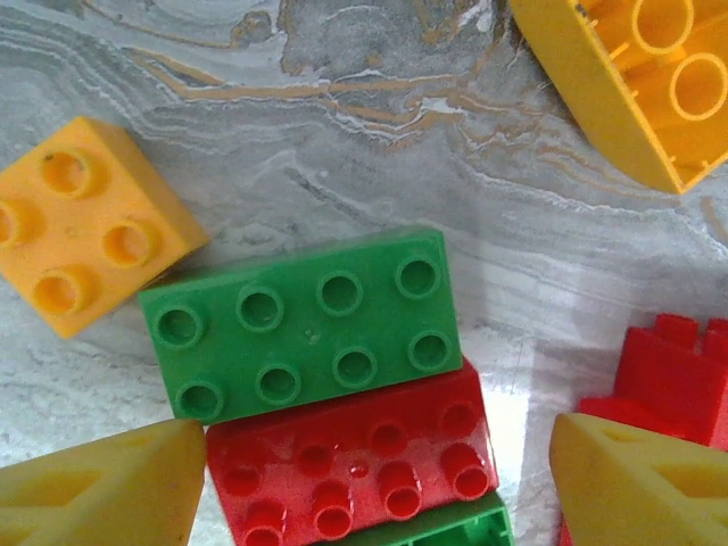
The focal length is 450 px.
Which vertical image direction gets the gripper out of the way of the green lego @ (256, 336)?
(A) up (B) down
Answer: B
Take the green lego @ (256, 336) as the reference point: in the frame, is the orange-yellow brick @ (94, 224) up or down from it?
(A) up (B) down
Answer: A
To put the orange-yellow brick @ (94, 224) where the green lego @ (256, 336) is, should it go right or left in the photo?
(A) left (B) right
Answer: B
which way from the jaws is the red lego @ (322, 471) in the image, right or left?
(A) left (B) right
Answer: A
Would the fingertips overshoot the level of the orange-yellow brick @ (94, 224) were the gripper moved 2.3cm forward along its axis?
(A) No (B) Yes
Answer: B
To land on the orange-yellow brick @ (94, 224), should the red lego @ (322, 471) move up or down on screen?
(A) up (B) down
Answer: A
